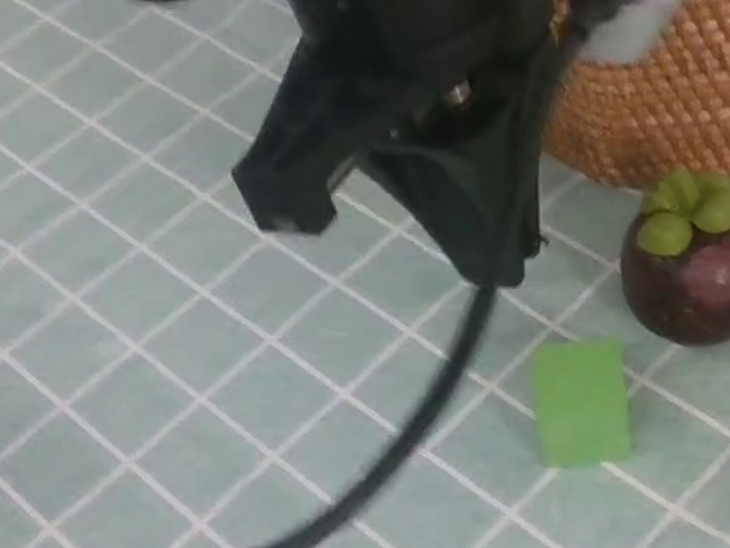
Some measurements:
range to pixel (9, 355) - 0.628 m
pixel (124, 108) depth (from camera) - 0.732 m
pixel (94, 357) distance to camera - 0.615 m
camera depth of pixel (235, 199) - 0.665 m
